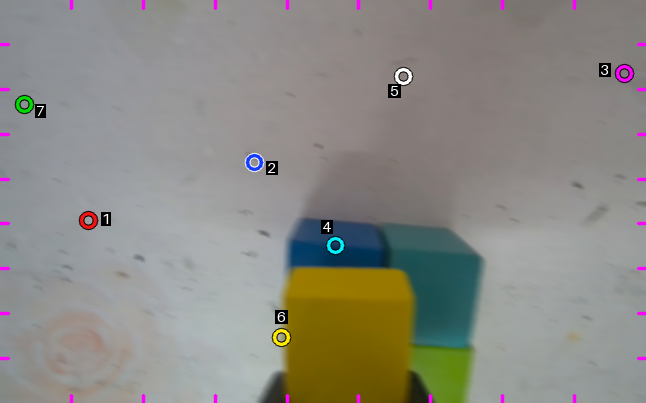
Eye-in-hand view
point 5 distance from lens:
12.0 cm
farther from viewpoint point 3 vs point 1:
point 1
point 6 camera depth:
14.2 cm
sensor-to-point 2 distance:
12.9 cm
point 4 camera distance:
10.4 cm
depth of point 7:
13.1 cm
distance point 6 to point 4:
6.0 cm
